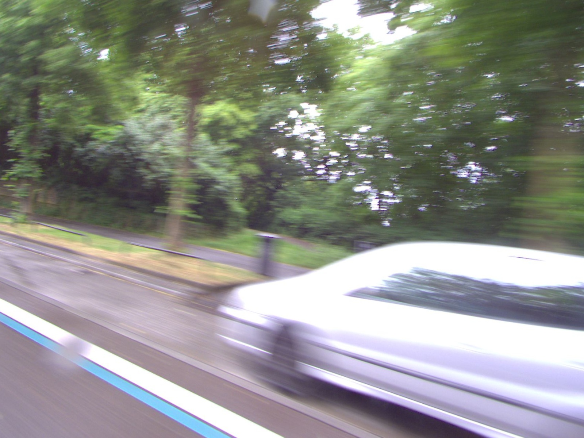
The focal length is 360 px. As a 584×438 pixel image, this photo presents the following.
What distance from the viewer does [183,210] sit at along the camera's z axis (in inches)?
364

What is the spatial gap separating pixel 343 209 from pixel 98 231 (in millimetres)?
12579

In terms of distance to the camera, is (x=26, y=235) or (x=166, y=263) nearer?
(x=166, y=263)

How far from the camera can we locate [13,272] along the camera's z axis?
692cm

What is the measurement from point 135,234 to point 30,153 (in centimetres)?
518

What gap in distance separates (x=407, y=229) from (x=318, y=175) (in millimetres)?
13506

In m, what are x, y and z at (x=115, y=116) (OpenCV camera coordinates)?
(-6.31, -3.52, 12.81)

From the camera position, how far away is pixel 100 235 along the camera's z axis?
14776 mm

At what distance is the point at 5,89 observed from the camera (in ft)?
39.4

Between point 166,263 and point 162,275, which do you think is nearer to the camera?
point 162,275

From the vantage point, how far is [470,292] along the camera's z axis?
278cm

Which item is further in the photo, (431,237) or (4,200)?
(4,200)

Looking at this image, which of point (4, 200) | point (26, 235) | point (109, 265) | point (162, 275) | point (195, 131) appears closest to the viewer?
point (162, 275)

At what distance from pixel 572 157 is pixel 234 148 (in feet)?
60.0

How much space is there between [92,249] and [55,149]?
649 inches

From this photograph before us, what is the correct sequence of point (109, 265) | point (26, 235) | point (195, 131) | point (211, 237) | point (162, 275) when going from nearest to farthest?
point (162, 275) → point (109, 265) → point (195, 131) → point (26, 235) → point (211, 237)

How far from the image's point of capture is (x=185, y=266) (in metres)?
8.75

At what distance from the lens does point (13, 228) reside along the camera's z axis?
12.1 meters

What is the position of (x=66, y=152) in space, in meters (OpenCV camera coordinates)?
(-12.93, -3.67, 20.52)

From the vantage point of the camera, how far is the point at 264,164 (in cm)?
2596

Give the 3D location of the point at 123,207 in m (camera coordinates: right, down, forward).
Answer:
(-9.10, -0.60, 19.33)

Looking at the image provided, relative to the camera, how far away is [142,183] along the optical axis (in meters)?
18.0

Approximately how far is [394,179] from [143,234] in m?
11.7
